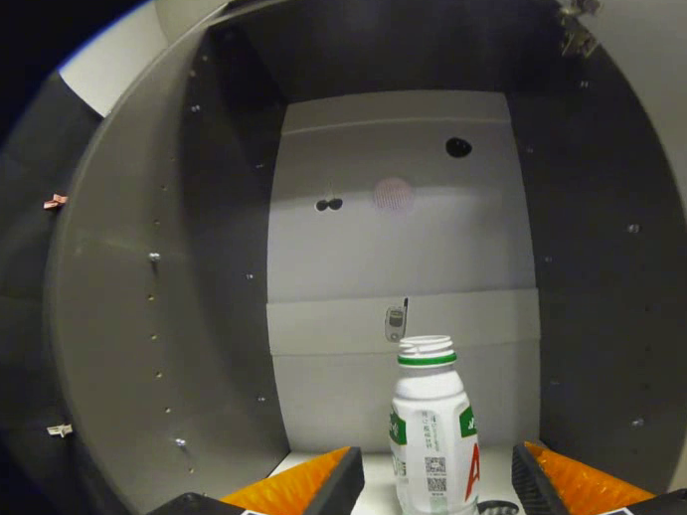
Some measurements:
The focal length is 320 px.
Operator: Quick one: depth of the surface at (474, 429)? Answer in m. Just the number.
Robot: 0.171
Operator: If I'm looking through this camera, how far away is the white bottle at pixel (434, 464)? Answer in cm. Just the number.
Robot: 15.8
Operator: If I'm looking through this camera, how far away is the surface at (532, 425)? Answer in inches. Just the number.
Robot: 12.3
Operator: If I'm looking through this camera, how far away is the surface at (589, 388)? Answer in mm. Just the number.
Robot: 202
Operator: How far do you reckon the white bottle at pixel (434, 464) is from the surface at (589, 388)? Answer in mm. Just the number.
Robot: 176
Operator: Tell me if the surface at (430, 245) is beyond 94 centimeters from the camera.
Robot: no
